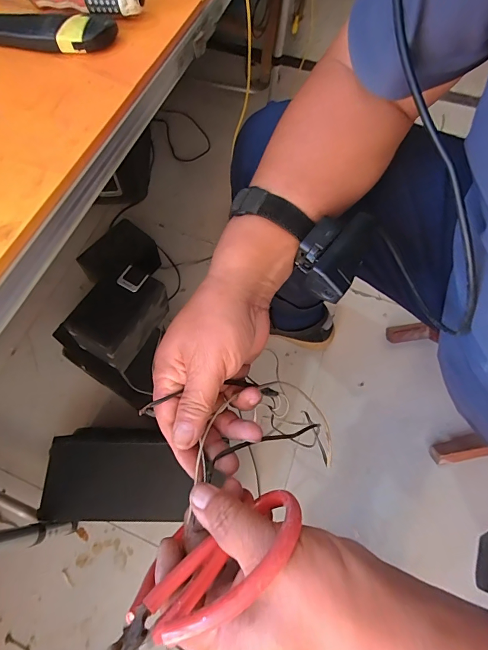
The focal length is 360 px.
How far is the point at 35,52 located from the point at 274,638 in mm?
457

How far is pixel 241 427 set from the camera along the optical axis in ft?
0.892

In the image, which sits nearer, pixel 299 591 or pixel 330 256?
pixel 299 591

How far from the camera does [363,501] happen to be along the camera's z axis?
2.254 ft

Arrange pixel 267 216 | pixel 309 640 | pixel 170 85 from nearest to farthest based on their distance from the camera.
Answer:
pixel 309 640 < pixel 267 216 < pixel 170 85

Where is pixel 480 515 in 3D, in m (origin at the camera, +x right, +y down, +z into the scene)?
(0.392, 0.317, 0.676)

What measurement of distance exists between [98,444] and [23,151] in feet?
1.489

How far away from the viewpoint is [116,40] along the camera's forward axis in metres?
0.301

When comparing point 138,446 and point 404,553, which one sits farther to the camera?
point 404,553

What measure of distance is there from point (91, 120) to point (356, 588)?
0.349 metres

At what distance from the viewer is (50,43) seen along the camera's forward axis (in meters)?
0.288

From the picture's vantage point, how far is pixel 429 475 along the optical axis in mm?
706

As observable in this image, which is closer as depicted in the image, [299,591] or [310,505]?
[299,591]

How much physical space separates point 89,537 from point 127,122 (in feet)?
2.102

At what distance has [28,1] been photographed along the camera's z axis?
0.314m

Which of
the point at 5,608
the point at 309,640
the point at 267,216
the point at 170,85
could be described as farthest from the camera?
the point at 5,608

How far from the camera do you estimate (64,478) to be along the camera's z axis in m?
0.547

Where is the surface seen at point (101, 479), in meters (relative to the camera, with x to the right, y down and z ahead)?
(-0.220, 0.233, 0.553)

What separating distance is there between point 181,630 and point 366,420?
2.007 feet

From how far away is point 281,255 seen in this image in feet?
0.903

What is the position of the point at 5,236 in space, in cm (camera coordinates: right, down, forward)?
(-15.7, -5.8, 22.1)

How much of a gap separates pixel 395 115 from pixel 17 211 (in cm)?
29.5

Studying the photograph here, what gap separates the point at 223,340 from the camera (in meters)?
0.248
